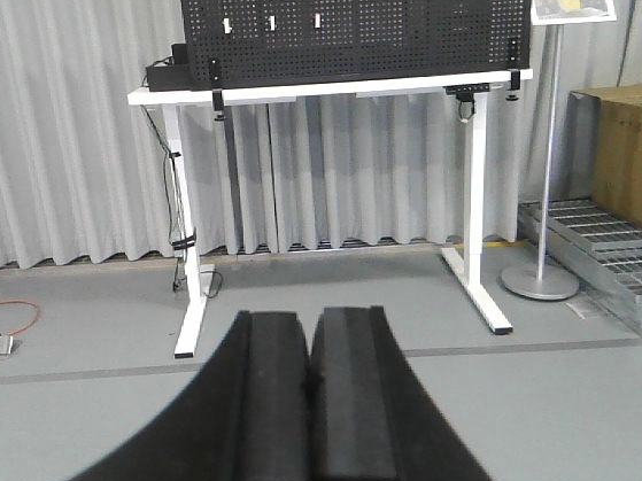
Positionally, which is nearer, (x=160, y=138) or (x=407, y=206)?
(x=160, y=138)

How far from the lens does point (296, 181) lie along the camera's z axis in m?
2.42

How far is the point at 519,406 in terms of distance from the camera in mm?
1553

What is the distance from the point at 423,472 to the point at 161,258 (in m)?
2.53

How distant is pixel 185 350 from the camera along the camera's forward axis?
6.041 feet

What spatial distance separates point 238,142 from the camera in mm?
2317

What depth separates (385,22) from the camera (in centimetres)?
156.5

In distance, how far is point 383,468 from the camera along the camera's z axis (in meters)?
0.08

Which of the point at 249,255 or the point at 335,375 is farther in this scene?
the point at 249,255

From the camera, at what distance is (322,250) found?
252.5 centimetres

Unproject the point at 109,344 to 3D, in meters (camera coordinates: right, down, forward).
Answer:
(-0.708, 0.349, 1.917)

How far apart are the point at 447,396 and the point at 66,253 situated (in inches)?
69.59

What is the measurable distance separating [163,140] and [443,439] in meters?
2.37

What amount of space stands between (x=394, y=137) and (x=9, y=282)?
1.75 metres

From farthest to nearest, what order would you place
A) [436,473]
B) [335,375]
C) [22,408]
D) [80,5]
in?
[80,5] → [22,408] → [335,375] → [436,473]

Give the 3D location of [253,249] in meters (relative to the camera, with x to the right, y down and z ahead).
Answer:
(-0.300, 0.041, 2.503)

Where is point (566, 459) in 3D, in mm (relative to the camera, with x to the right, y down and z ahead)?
(571, 509, 1376)

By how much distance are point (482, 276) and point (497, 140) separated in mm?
604

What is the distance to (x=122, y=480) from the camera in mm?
68

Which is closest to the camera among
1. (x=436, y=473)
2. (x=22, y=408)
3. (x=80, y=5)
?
(x=436, y=473)

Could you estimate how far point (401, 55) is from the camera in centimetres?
160.2

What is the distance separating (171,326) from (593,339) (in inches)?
54.73
